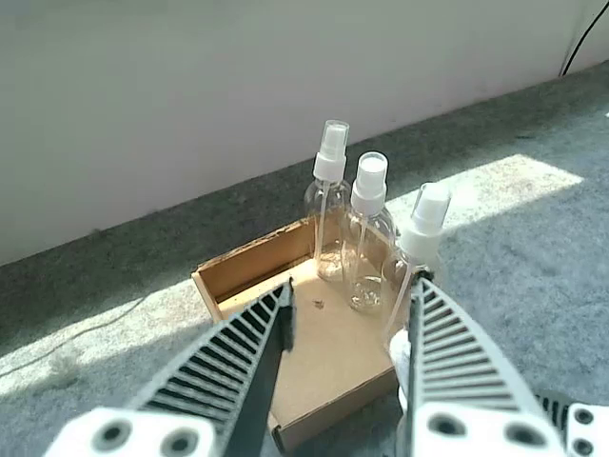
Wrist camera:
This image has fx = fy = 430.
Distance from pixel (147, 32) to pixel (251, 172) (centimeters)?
18.3
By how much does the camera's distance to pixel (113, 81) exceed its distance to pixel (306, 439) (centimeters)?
10.1
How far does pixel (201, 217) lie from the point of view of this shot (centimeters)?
46.6
